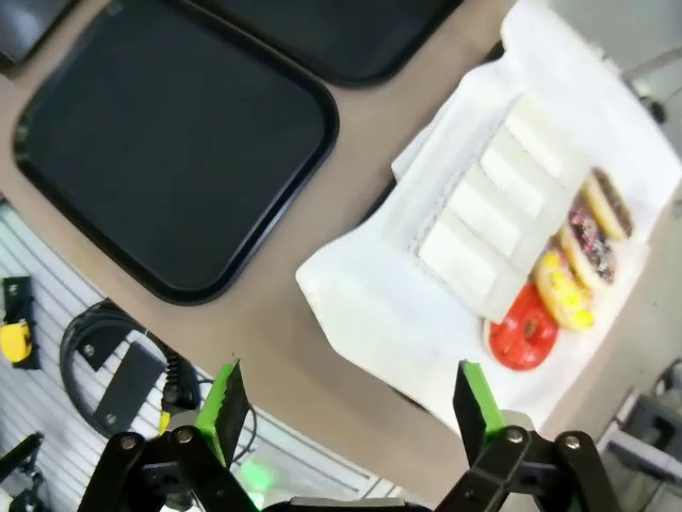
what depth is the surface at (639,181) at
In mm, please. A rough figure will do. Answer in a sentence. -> The z-distance from the camera to the surface at (639,181) is 376 millimeters.
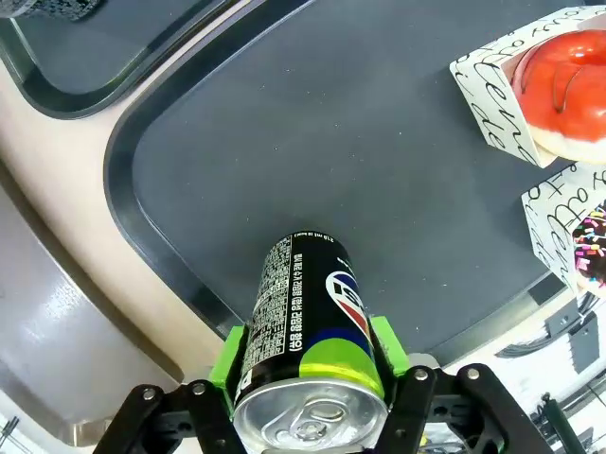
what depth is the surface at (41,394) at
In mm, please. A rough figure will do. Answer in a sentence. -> The z-distance from the camera to the surface at (41,394) is 285 millimeters.
